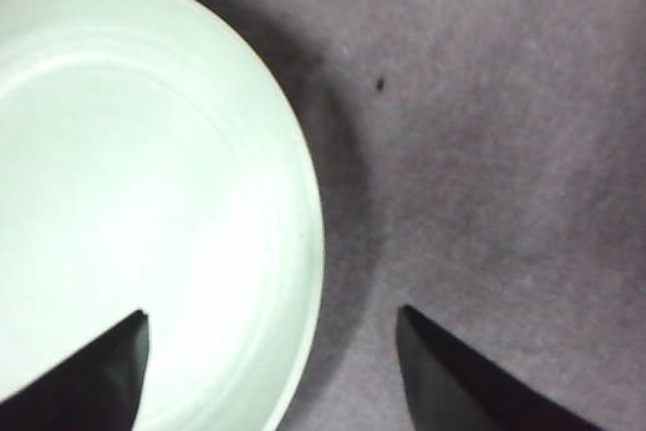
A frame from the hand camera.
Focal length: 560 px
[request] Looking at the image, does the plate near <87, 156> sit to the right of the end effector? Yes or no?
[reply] No.
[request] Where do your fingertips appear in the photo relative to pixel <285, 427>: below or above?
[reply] Above.
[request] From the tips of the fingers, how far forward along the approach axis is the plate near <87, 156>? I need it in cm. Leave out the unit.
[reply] 10.3
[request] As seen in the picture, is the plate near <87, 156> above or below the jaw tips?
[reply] Above.
